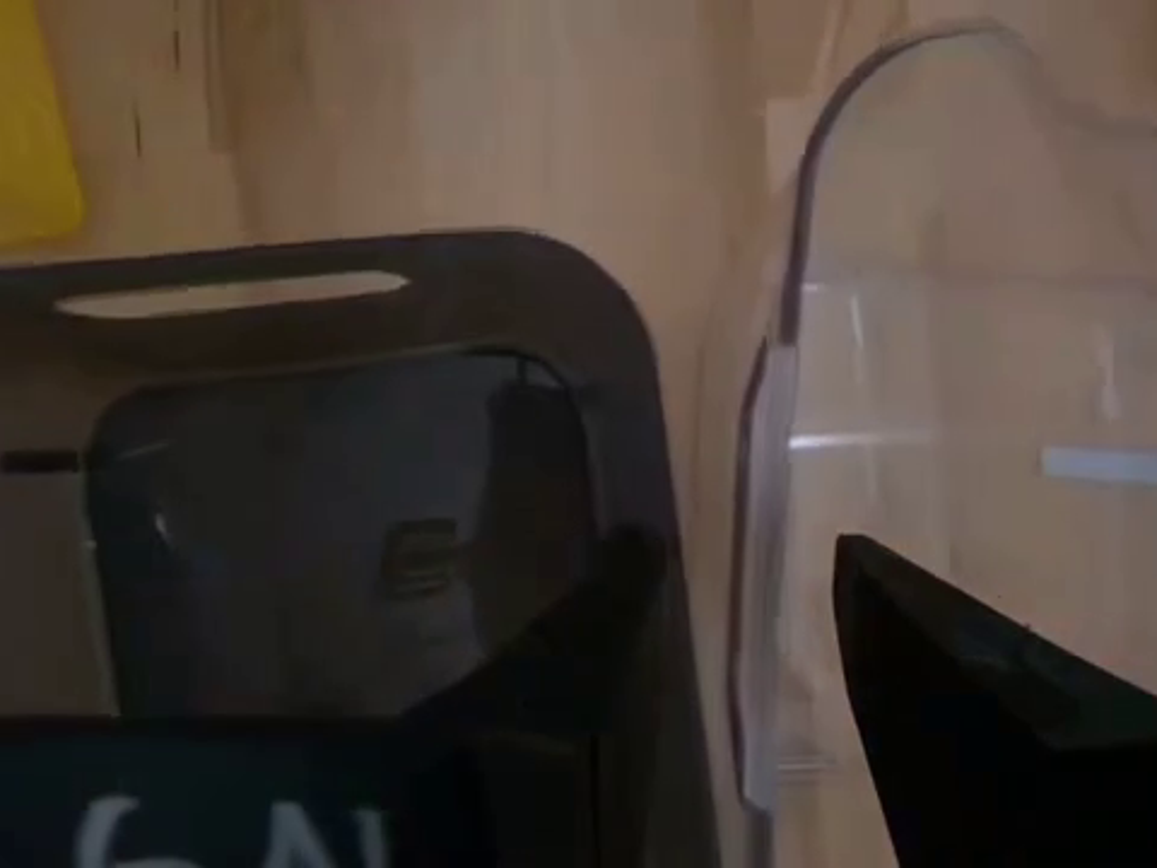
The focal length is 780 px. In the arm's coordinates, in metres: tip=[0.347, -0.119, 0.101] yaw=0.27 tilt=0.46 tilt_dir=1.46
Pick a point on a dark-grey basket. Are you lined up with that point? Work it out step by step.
Dark-grey basket: pixel (331, 483)
Spot straight below the gripper: (661, 541)
Error right in the image ≈ -0.087 m
Error up in the image ≈ 0.016 m
Image right, in the arm's axes = (cos(yaw), sin(yaw)) = (cos(0.27), sin(0.27)) = (0.964, 0.267)
Image up, in the arm's axes = (-sin(yaw), cos(yaw)) = (-0.267, 0.964)
Move = error right × image right + error up × image up = -0.087 × (0.964, 0.267) + 0.016 × (-0.267, 0.964) = (-0.088, -0.008) m
Target = tip + move = (0.347, -0.119) + (-0.088, -0.008) = (0.259, -0.127) m
Length of the move = √((-0.088)² + (-0.008)²) = 0.088 m
Lined up (within 0.02 m)? 0.088 ≥ 0.02, so no
